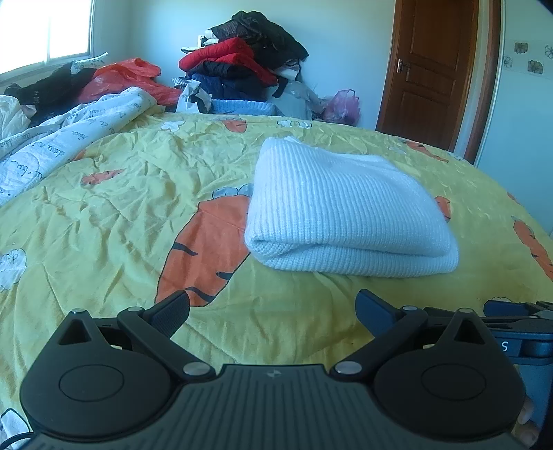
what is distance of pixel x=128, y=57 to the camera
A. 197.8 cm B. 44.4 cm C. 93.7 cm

A

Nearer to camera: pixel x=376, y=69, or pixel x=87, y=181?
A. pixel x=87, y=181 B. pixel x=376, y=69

A

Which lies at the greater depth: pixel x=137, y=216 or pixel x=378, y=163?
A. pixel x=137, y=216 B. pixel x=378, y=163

B

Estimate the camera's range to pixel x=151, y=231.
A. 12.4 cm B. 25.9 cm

B

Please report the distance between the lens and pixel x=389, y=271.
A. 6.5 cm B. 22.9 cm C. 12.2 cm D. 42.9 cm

B

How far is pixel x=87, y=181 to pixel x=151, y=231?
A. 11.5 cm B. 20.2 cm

B

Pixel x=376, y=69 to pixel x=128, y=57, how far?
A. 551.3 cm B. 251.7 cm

B

